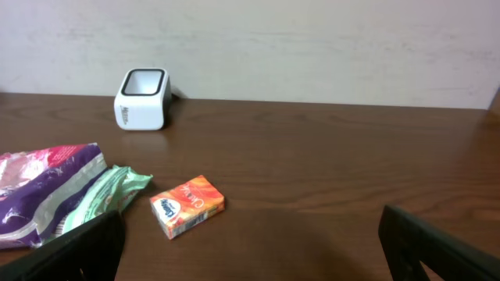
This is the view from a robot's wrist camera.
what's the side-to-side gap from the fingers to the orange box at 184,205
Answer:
left by 7.2 cm
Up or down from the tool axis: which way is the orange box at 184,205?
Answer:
down
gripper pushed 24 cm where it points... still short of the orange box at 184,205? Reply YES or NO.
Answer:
NO
